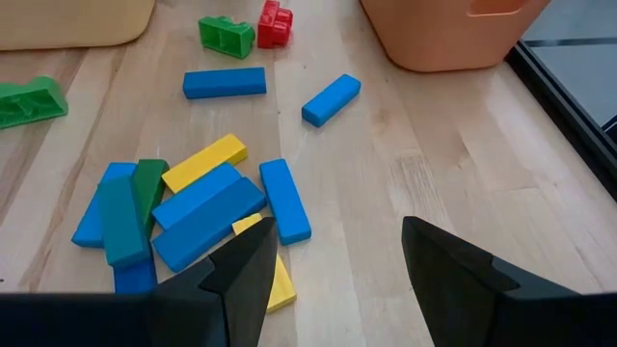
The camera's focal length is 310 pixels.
Please report the distance between the fingertips and the red block near <277, 17>. Measure in inches. Roughly is fine. Roughly 14in.
Teleop check — nudging the hand 5in forward, would it still be short of the blue bar block near <331, 100>? Reply YES or NO. YES.
To point the jaws dead-on at the orange bin near <442, 35>, how much should they move horizontally and vertically in the tool frame (inches)? Roughly is fine. 5in right, 3in up.
How far forward, along the gripper's axis, is the orange bin near <442, 35> from the tips of the jaws (inches)? Roughly is fine. Roughly 10in.
